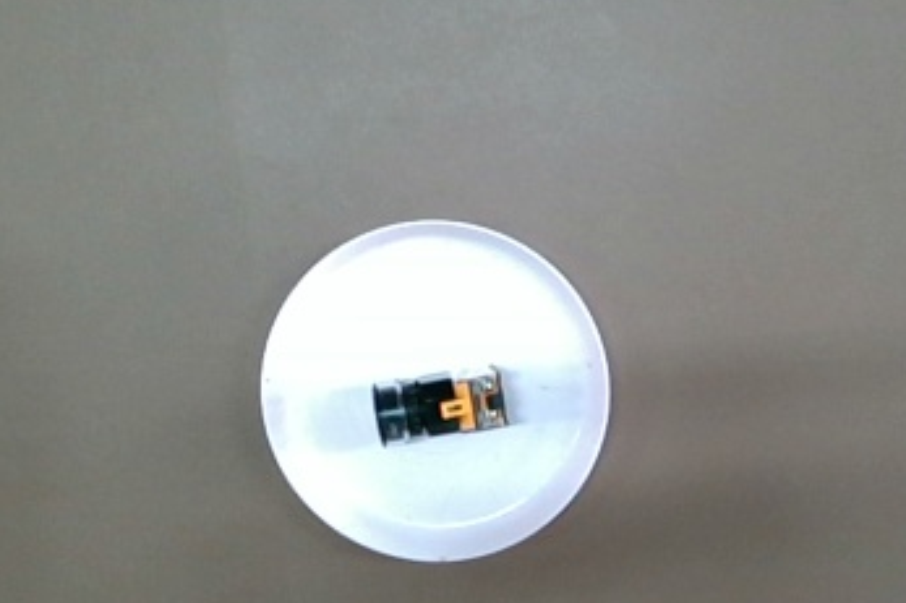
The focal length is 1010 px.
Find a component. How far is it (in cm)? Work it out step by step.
Pixel: (437, 403)
Edge pixels: (377, 414), (501, 395)
Apparent size = √((501 − 377)² + (414 − 395)²) = 125 px
Physical size ≈ 6.5 cm
Depth = focal length × physical size ÷ apparent size = 1010 × 6.5 ÷ 125 = 52.5 cm
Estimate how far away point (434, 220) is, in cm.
52.8
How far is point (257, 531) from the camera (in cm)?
57.0
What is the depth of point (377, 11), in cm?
52.6
